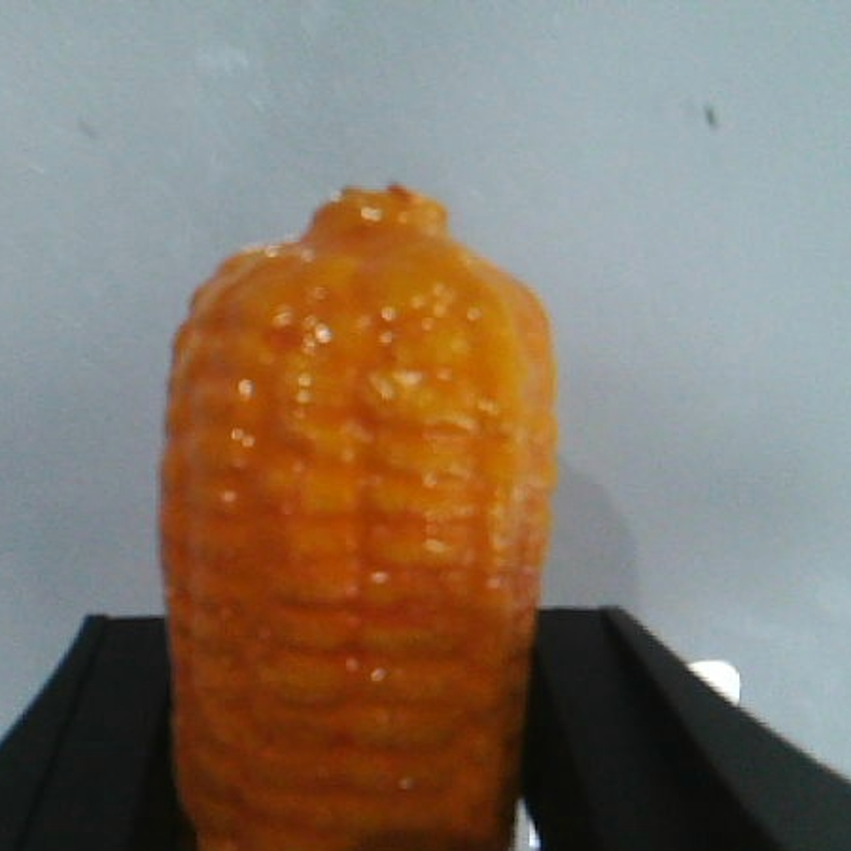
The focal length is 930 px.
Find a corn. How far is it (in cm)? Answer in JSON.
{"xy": [360, 458], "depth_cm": 8.2}
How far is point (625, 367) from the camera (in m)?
0.147
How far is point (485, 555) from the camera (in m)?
0.086
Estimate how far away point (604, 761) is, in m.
0.089
